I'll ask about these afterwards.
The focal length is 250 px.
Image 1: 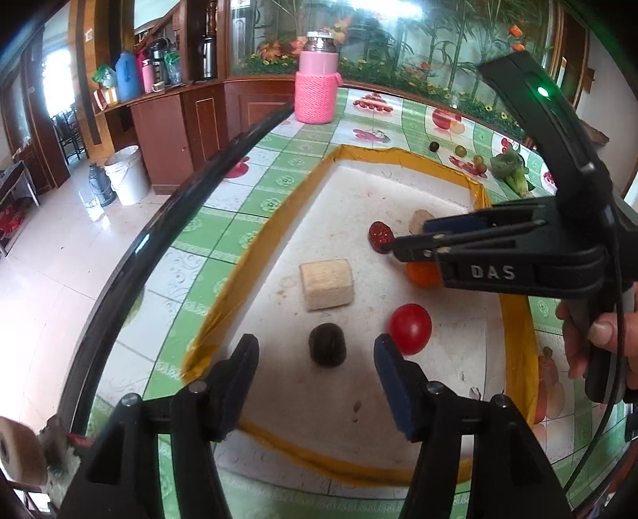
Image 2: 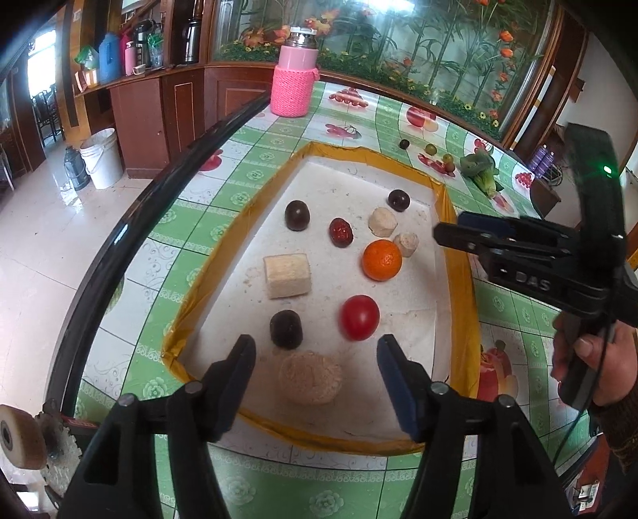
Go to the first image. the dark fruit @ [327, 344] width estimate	2 cm.
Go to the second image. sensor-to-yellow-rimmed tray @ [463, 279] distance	18 cm.
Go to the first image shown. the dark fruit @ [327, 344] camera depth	13 cm.
